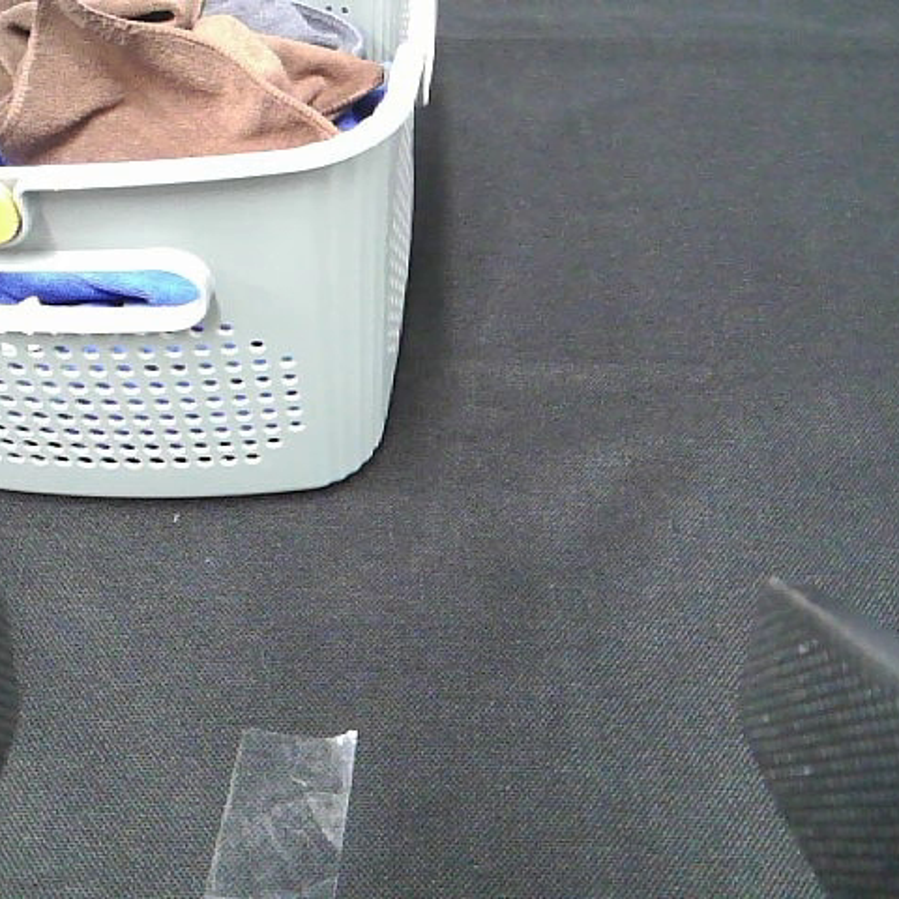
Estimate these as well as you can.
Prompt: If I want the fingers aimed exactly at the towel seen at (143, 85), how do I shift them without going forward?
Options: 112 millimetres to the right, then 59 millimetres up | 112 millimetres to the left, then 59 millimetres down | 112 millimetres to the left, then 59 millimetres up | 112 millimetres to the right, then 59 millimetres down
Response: 112 millimetres to the left, then 59 millimetres up

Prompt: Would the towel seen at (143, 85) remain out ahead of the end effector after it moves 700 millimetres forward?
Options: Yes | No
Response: No

